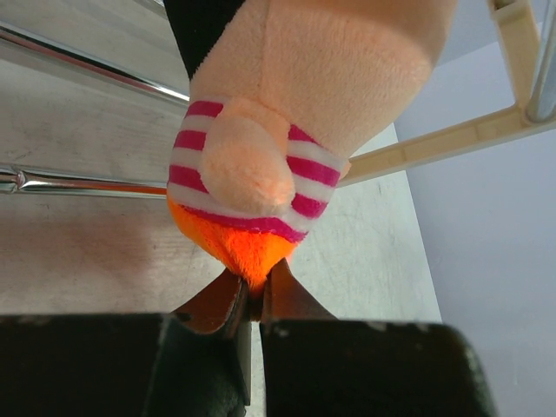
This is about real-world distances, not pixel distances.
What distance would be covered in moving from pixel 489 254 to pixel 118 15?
81.0 centimetres

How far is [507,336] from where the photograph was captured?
724 millimetres

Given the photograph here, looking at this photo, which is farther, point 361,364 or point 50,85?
point 50,85

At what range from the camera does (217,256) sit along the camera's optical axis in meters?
0.112

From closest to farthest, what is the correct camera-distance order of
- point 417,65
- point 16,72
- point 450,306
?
point 417,65 < point 16,72 < point 450,306

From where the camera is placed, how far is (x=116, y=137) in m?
0.188

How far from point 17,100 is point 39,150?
0.93 inches

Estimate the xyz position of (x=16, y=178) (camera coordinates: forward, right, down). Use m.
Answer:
(0.127, -0.097, -0.013)

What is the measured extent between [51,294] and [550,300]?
0.859m

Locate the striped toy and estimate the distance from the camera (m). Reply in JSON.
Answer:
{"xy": [261, 156], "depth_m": 0.095}

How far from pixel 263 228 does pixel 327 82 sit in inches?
1.84

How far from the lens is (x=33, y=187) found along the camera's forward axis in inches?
5.15

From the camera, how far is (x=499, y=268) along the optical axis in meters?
0.734

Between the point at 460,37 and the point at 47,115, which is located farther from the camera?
the point at 460,37

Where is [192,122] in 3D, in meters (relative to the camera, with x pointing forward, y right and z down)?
(0.108, -0.026, -0.028)

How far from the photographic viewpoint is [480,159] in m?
0.756

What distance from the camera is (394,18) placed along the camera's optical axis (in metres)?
0.089

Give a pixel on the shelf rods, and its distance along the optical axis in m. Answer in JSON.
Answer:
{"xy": [79, 61], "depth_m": 0.148}

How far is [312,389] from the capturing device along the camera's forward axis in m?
0.030
